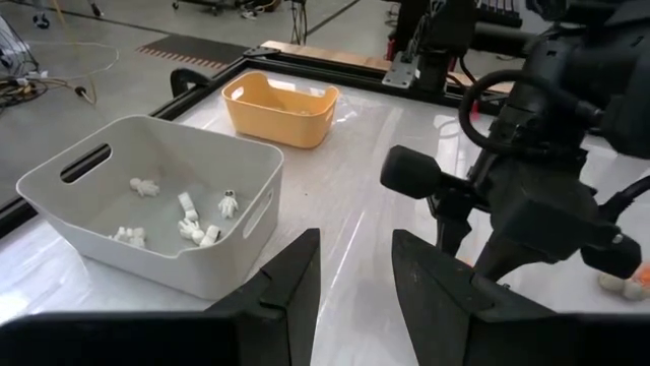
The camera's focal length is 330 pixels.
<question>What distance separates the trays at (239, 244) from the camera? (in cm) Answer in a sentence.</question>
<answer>The trays at (239, 244) lie at roughly 26.4 cm from the camera.</answer>
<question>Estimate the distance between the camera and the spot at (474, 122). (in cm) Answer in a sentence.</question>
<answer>From the viewpoint of this photo, the spot at (474, 122) is 54.4 cm away.</answer>
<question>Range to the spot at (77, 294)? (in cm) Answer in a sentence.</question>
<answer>From where the picture was taken, the spot at (77, 294) is about 28.4 cm away.</answer>
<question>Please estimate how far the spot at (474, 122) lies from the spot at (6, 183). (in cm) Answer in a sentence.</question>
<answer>The vector from the spot at (474, 122) to the spot at (6, 183) has a length of 210.4 cm.</answer>
